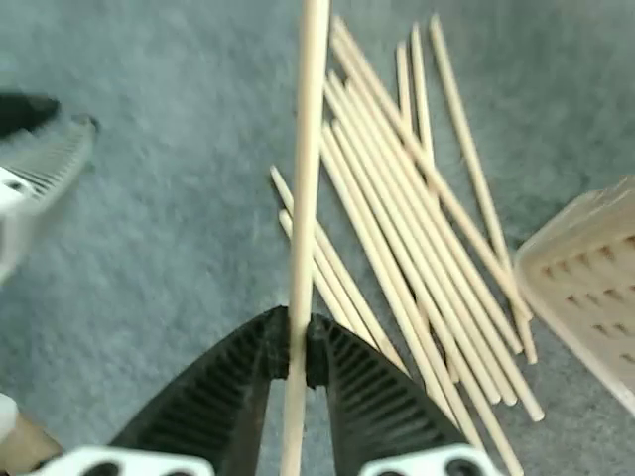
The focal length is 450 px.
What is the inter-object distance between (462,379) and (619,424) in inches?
3.07

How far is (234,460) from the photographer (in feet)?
0.264

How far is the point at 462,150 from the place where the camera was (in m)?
0.243

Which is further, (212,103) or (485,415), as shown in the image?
(212,103)

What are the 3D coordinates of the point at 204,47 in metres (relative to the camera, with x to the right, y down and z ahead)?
(-0.072, -0.111, 0.260)

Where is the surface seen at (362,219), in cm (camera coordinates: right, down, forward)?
(1.7, -1.0, 23.2)

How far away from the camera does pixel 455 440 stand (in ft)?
0.262

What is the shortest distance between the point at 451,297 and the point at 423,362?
0.035 metres

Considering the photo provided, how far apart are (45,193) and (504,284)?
0.201 m

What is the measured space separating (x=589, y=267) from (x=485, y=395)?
8.4 centimetres

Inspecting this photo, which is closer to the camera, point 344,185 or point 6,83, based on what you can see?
point 344,185

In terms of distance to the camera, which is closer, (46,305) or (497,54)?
(46,305)

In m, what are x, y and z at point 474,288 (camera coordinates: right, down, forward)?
(0.073, 0.025, 0.223)

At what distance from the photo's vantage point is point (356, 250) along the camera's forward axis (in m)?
0.234

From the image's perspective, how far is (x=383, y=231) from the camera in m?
0.230

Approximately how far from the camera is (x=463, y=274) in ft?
0.741

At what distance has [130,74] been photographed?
0.257 meters

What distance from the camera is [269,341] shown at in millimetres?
112

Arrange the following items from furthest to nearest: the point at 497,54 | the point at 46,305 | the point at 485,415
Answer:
the point at 497,54 → the point at 46,305 → the point at 485,415

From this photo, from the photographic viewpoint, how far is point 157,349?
8.87 inches

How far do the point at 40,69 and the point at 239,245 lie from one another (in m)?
0.160

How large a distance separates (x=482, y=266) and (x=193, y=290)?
0.149 meters

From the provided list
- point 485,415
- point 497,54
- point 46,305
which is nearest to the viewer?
point 485,415
